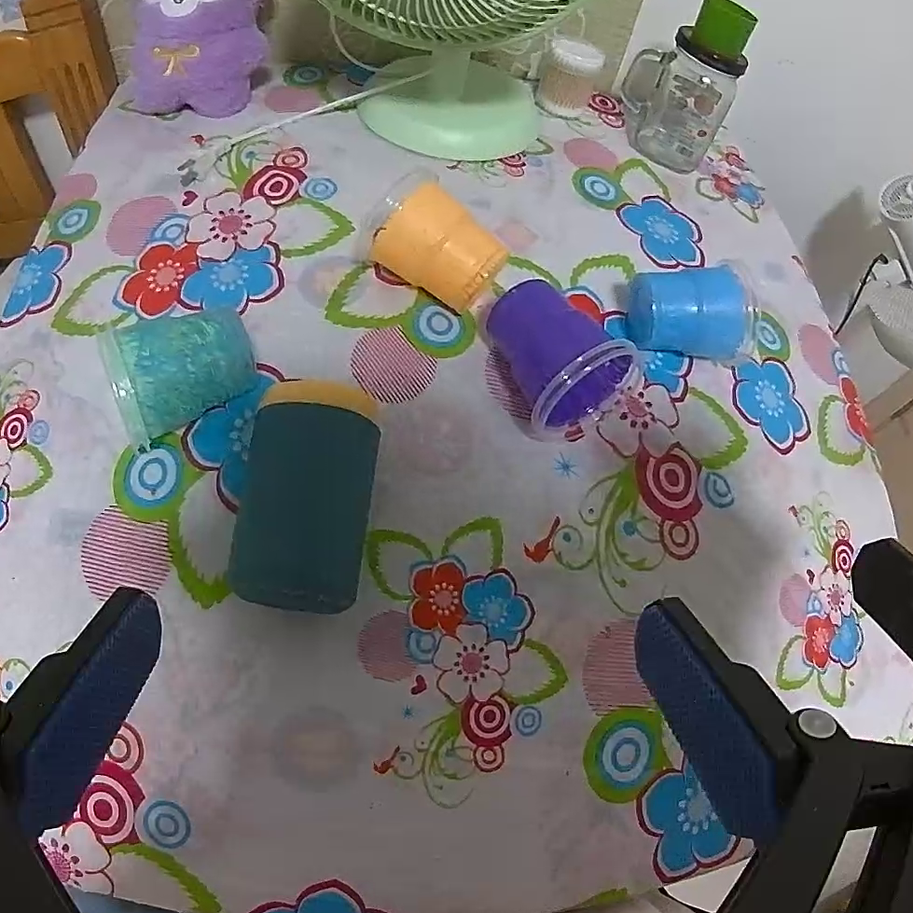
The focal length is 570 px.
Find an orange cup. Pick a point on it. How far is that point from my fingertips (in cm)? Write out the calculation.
Where the fingertips would meet: at (392, 577), depth ≈ 13.1 cm
Orange cup: at (432, 242), depth ≈ 33.9 cm
Forward = object depth − fingertip depth = 33.9 − 13.1 = 20.8 cm
Right of the fingertips ≈ 2.4 cm
Down from the fingertips ≈ -14.9 cm
Straight-line distance = √(forward² + right² + down²) = √(20.8² + 2.4² + (-14.9)²) = 25.7 cm
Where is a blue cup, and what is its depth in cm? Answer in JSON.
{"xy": [696, 311], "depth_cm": 33.5}
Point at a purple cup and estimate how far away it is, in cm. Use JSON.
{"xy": [566, 365], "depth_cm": 29.2}
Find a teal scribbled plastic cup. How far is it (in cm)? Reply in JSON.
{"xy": [172, 369], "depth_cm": 28.5}
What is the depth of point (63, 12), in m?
0.378
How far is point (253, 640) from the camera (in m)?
0.282
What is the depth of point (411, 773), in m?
0.257
